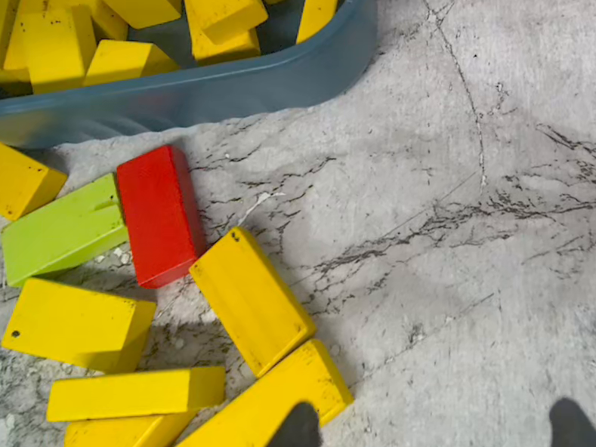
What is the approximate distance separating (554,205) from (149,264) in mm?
193

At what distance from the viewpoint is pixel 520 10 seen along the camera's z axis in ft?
0.804

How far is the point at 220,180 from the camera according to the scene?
0.286 m

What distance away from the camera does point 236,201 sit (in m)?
0.280

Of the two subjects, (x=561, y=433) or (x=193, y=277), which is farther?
(x=193, y=277)

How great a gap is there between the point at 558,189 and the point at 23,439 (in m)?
0.271

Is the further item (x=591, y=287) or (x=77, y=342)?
(x=77, y=342)

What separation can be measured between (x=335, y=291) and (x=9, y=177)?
18.3 centimetres

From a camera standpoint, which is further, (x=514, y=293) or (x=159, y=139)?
(x=159, y=139)

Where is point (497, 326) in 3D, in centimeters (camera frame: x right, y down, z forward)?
(8.9, 4.4, 22.0)

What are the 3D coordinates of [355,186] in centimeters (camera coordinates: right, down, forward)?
(3.0, -1.8, 25.8)

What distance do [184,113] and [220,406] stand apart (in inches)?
5.07

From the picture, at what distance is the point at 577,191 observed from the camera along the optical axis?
217 mm

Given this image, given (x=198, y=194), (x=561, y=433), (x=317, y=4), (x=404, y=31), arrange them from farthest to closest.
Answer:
(x=198, y=194) > (x=404, y=31) > (x=317, y=4) > (x=561, y=433)

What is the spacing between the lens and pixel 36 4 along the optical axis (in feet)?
1.027

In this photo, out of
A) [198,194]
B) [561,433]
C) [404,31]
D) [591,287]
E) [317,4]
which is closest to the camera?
[561,433]

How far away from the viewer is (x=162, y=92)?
0.238 m

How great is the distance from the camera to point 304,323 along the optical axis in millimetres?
240

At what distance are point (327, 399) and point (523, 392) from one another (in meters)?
0.083

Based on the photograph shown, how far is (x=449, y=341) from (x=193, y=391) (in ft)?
0.354

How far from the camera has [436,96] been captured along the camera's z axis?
9.94 inches

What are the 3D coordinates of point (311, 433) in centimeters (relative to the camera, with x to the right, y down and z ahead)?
(0.3, 3.2, 9.2)

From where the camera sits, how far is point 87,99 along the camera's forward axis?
9.58 inches
